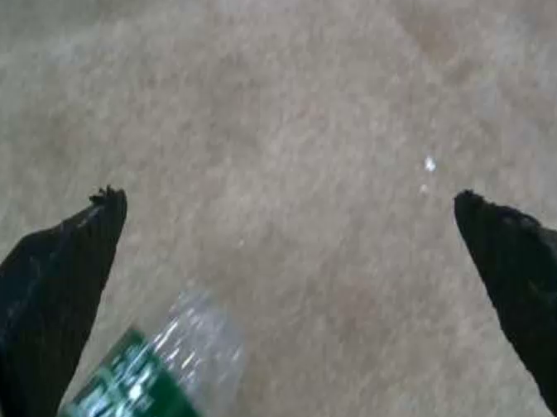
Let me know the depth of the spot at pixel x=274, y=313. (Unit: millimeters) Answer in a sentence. The camera is separated from the spot at pixel x=274, y=313 by 263 mm.
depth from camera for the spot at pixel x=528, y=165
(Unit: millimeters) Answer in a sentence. Seen from the camera, the spot at pixel x=528, y=165 lies at a depth of 368 mm.
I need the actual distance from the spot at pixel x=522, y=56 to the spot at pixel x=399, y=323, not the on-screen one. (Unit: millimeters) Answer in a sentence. The spot at pixel x=399, y=323 lies at a distance from the spot at pixel x=522, y=56 of about 306 mm.
